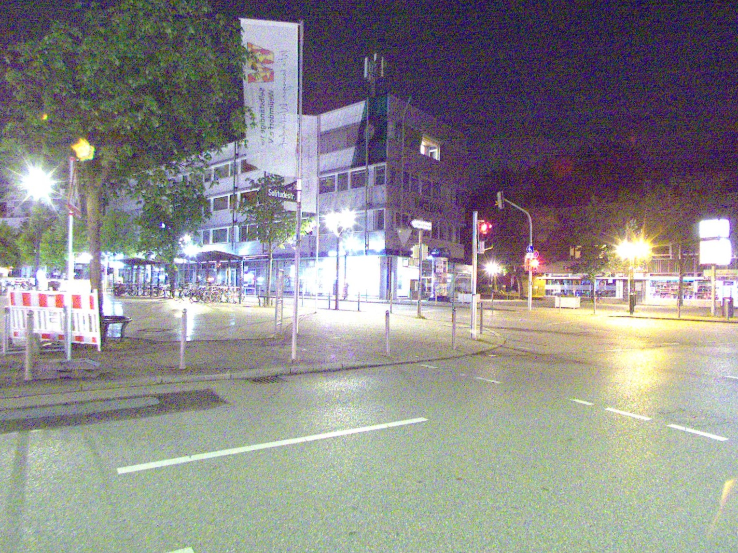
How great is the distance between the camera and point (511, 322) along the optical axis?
60.6ft

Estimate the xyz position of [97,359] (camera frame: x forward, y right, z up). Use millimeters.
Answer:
(7355, -4367, -1290)

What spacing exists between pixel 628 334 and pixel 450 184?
112ft

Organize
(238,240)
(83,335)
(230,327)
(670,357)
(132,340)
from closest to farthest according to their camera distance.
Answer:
(83,335) < (132,340) < (670,357) < (230,327) < (238,240)

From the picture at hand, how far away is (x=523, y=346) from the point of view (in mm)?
11606

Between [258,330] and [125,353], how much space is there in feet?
13.8

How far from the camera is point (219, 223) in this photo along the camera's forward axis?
52.6 m

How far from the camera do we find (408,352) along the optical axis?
978 centimetres

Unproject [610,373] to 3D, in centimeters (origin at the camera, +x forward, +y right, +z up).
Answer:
(803, 392, -153)

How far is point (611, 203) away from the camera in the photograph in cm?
5152

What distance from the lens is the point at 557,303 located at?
27702 millimetres

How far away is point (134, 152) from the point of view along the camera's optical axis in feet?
31.2

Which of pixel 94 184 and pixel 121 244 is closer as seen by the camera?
pixel 94 184

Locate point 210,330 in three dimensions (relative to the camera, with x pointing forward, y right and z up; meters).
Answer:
(11.53, -3.94, -1.30)

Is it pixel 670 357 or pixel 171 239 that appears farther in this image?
pixel 171 239

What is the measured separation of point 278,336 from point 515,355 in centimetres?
524

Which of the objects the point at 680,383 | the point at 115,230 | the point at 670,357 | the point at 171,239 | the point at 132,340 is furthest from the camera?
the point at 115,230

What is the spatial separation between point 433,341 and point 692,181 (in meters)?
38.9

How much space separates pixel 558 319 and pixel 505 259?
91.6 feet

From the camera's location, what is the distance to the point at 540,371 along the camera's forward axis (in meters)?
8.21

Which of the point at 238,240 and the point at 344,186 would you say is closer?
the point at 344,186

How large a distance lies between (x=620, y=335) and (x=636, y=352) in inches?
163

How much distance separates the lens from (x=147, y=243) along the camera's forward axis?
93.8 feet
